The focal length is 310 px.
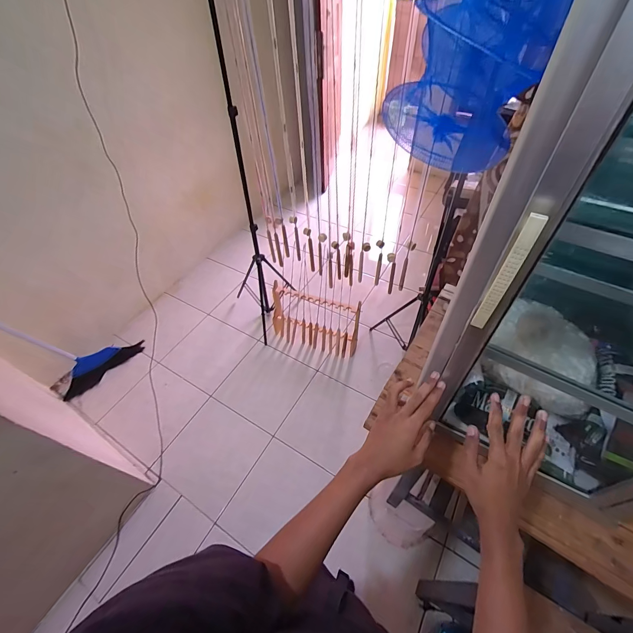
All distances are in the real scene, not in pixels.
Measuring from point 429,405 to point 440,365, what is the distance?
68mm

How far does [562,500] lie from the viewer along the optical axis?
552 millimetres

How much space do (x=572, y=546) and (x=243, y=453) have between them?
1198mm

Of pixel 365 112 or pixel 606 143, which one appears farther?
pixel 365 112

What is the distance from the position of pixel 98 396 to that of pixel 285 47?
1.713m

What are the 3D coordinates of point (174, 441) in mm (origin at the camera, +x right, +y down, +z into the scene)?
(-662, 583, 1463)

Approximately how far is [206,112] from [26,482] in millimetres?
1899

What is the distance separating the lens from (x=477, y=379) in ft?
1.870

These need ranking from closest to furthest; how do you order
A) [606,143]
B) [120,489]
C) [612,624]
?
[606,143], [612,624], [120,489]

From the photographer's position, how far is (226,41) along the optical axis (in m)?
0.860

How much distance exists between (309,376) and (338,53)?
50.86 inches

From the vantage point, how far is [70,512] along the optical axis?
1.083 m

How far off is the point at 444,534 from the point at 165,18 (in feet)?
8.031

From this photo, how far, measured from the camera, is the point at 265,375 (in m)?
1.673

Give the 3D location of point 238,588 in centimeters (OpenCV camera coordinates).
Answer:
(-7.2, 25.1, 29.0)

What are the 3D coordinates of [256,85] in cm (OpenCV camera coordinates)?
(-18.1, -69.1, 93.8)

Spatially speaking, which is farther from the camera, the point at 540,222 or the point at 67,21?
the point at 67,21

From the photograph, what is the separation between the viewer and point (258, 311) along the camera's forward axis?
6.256 feet

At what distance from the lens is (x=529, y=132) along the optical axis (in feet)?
0.847

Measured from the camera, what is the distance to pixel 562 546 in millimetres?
511

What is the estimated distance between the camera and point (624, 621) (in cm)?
66.6

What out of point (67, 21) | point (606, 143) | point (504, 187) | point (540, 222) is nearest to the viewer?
point (606, 143)
